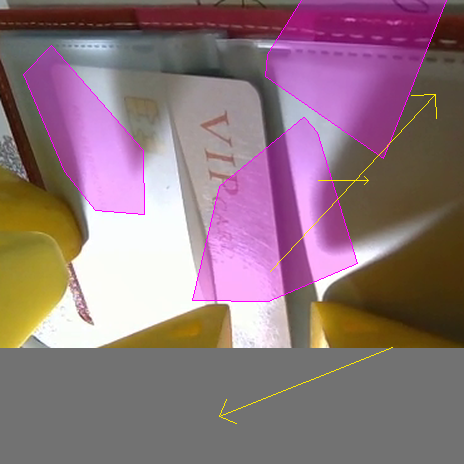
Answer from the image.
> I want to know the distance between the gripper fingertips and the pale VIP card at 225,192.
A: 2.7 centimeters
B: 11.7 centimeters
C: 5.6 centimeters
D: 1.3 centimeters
A
